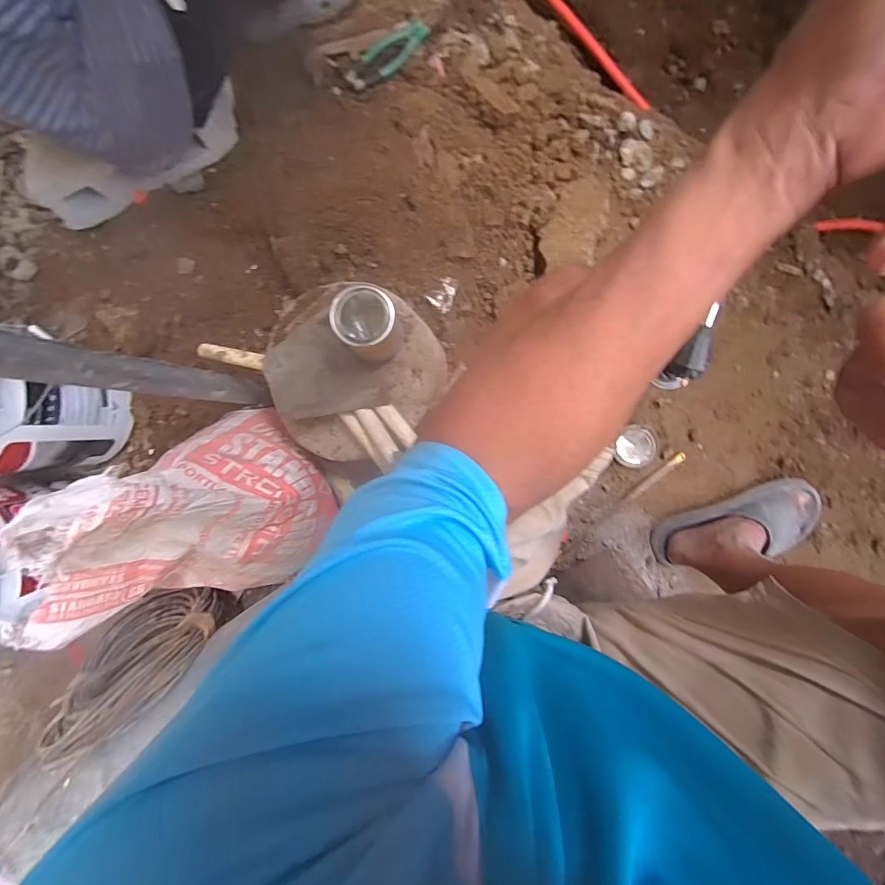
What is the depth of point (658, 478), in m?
0.750
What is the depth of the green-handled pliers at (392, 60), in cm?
74.1
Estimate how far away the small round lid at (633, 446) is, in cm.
75.1
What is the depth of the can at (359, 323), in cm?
59.2
